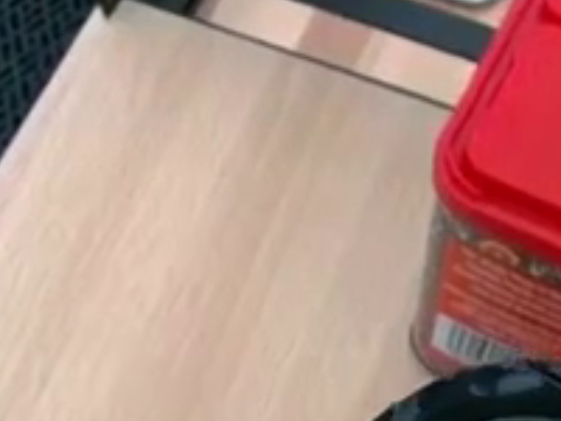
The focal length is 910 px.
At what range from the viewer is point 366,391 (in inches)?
8.40

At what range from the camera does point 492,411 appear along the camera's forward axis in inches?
3.33

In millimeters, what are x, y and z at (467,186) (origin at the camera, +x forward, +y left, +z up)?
(147, -30, 4)

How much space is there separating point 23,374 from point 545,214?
13.2 cm

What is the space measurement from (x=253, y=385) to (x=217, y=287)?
0.088 feet

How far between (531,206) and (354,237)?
93mm

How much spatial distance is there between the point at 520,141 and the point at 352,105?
0.109m

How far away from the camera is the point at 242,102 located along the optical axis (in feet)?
0.832

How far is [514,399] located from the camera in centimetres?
8.5

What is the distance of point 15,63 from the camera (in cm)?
69.0

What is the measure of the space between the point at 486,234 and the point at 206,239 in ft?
0.330

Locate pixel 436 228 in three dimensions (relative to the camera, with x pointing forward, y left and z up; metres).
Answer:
(0.162, -0.028, -0.003)

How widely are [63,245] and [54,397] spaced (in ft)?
0.128

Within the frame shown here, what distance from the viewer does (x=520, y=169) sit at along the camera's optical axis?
0.143 metres

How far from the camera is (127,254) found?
233 mm

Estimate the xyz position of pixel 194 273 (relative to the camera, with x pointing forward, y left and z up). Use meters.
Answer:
(0.230, 0.020, -0.016)

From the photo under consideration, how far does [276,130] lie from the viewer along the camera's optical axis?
24.9cm

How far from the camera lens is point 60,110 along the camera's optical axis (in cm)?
25.4
